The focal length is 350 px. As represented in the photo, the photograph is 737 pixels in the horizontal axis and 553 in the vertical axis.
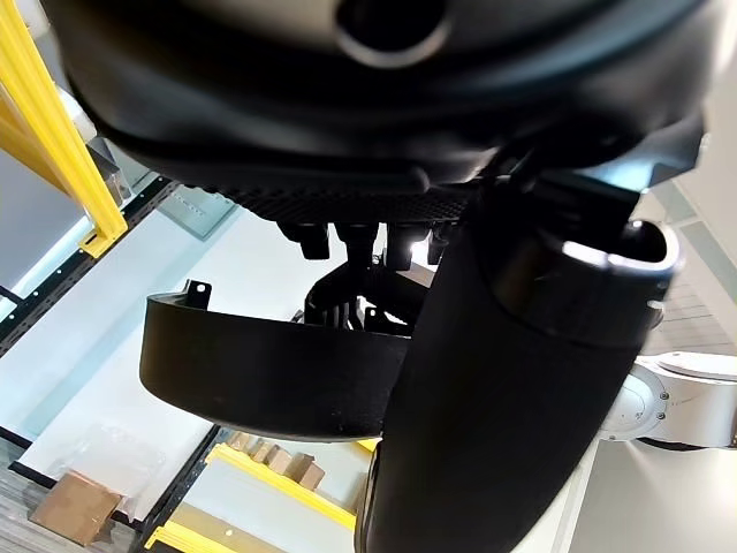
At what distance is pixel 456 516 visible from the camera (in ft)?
0.233

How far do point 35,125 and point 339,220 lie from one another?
584 millimetres

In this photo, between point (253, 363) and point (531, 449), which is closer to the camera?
point (531, 449)

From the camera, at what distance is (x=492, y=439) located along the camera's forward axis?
0.208 feet

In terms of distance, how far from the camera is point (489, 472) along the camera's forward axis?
0.216ft

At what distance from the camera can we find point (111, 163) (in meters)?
0.597

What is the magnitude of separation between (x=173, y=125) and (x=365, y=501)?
95mm

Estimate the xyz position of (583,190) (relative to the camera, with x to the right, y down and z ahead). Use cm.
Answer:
(3.1, -1.6, 5.4)

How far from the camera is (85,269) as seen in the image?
27.87 inches

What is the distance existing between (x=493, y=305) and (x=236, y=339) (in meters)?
0.098

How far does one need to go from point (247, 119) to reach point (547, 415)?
67 mm

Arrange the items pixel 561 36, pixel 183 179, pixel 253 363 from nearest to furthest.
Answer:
pixel 561 36, pixel 183 179, pixel 253 363

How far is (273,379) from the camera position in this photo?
0.122m

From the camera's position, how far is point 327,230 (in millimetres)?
140

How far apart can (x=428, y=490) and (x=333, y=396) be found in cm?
5.9

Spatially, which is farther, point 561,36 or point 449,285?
point 449,285

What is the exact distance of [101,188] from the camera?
0.591 metres

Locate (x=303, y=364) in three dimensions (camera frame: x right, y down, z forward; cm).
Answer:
(-2.9, 2.6, 12.3)

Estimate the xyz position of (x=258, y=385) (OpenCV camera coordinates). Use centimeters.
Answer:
(-4.5, 3.3, 12.2)

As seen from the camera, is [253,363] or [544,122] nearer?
[544,122]

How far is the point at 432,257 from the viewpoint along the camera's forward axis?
0.467 ft

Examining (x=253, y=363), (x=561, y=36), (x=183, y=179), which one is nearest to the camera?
(x=561, y=36)
